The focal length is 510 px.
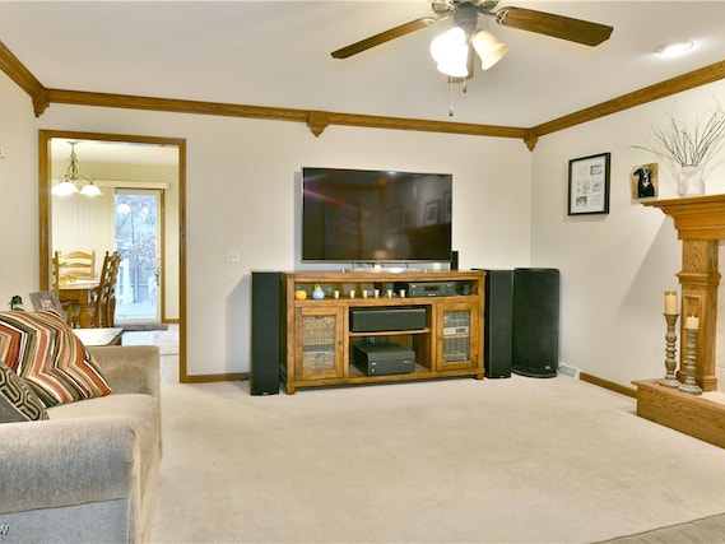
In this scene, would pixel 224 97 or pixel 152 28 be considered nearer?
pixel 152 28

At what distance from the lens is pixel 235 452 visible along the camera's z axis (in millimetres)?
2778

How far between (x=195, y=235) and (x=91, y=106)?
4.17ft

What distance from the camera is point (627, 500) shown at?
233 centimetres

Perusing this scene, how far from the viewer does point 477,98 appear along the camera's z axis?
4080 mm

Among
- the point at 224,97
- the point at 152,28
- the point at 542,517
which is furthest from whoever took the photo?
the point at 224,97

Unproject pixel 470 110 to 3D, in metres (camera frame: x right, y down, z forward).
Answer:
(0.93, -1.39, 4.42)

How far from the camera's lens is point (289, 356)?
12.9 feet

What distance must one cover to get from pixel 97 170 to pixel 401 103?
5.30 metres

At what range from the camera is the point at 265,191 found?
4380 millimetres

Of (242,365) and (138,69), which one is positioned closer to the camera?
(138,69)

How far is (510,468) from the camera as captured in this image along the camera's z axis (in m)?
2.63

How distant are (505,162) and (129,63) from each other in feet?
11.4

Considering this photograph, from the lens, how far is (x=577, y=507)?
88.4 inches

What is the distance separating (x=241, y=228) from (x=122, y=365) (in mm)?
2160

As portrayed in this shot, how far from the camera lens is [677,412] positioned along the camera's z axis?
3.24m

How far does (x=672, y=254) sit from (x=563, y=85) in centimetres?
144

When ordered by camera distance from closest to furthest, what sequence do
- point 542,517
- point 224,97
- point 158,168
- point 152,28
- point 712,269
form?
1. point 542,517
2. point 152,28
3. point 712,269
4. point 224,97
5. point 158,168

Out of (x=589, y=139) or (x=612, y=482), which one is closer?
(x=612, y=482)

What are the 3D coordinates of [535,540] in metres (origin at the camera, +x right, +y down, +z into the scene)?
(0.67, 1.03, 1.98)

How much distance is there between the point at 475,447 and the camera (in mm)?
2910

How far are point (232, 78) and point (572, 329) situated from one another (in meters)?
3.58

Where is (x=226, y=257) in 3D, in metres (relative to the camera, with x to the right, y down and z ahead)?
(-1.16, -0.12, 4.30)
